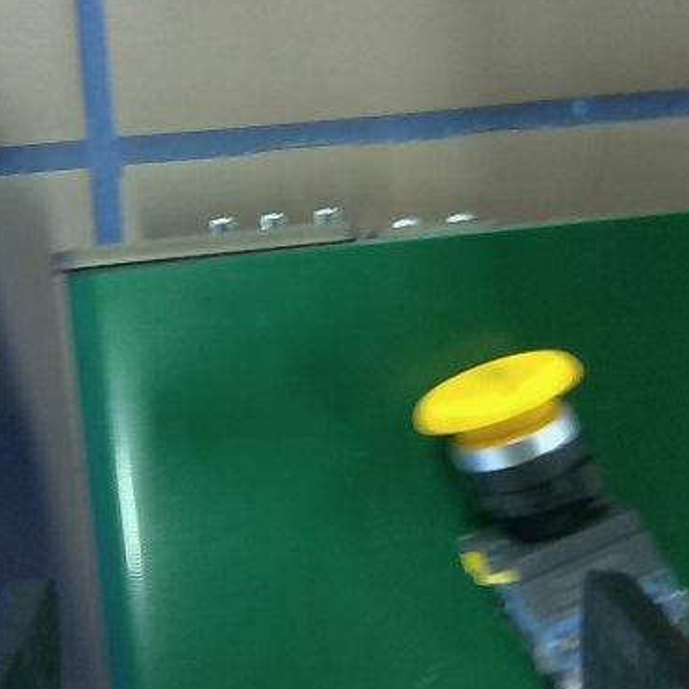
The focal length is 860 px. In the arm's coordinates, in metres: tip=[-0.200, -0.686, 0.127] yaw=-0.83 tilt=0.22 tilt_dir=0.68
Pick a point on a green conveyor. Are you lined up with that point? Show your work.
Green conveyor: at (280, 521)
Where the gripper would land: (294, 538)
Offset right in the image ≈ -0.003 m
Offset up in the image ≈ 0.004 m
Image right, in the arm's axes = (cos(yaw), sin(yaw)) = (cos(-0.83), sin(-0.83)) = (0.675, -0.738)
Image up, in the arm's axes = (-sin(yaw), cos(yaw)) = (0.738, 0.675)
Move = offset right · image right + offset up · image up = -0.003 · (0.675, -0.738) + 0.004 · (0.738, 0.675) = (0.001, 0.005) m
New position = tip + move = (-0.200, -0.686) + (0.001, 0.005) = (-0.199, -0.681) m
Length of the move = √(0.001² + 0.005²) = 0.005 m
Lined up (within 0.02 m)? 0.005 < 0.02, so yes
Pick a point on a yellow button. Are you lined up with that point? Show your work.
Yellow button: at (493, 404)
Where the gripper would land: (294, 538)
Offset right in the image ≈ 0.051 m
Offset up in the image ≈ 0.033 m
Image right, in the arm's axes = (cos(yaw), sin(yaw)) = (cos(-0.83), sin(-0.83)) = (0.675, -0.738)
Image up, in the arm's axes = (-sin(yaw), cos(yaw)) = (0.738, 0.675)
Move = offset right · image right + offset up · image up = 0.051 · (0.675, -0.738) + 0.033 · (0.738, 0.675) = (0.059, -0.015) m
New position = tip + move = (-0.200, -0.686) + (0.059, -0.015) = (-0.141, -0.701) m
Length of the move = √(0.059² + (-0.015)²) = 0.061 m
Lined up (within 0.02 m)? 0.061 ≥ 0.02, so no
